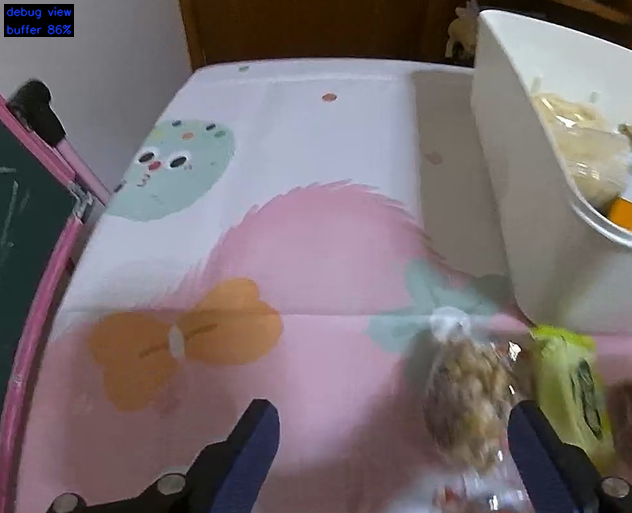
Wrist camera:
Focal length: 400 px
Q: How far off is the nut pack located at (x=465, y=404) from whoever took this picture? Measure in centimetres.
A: 13.3
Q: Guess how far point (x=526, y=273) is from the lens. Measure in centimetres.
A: 16.7
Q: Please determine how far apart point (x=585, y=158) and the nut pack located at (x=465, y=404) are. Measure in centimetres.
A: 15.3
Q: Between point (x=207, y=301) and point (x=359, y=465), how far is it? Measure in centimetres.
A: 11.3
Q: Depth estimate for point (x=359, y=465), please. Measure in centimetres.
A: 14.6
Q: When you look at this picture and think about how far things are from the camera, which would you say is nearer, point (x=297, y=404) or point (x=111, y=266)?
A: point (x=297, y=404)
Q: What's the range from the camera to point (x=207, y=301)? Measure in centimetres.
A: 20.3
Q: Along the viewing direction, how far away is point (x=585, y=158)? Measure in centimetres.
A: 17.9
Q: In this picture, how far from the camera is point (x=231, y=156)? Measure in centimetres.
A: 27.7
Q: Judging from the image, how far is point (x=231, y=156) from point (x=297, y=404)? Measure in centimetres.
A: 18.4
